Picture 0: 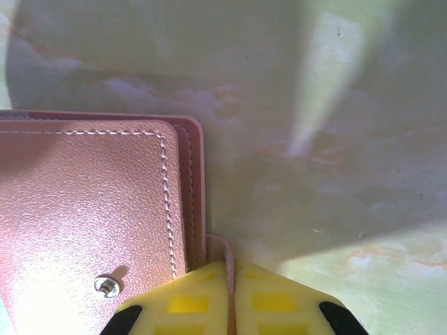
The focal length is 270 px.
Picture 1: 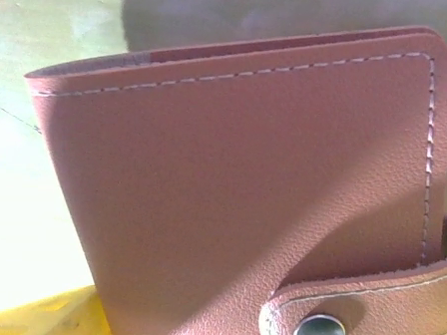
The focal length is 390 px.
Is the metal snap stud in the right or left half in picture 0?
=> left
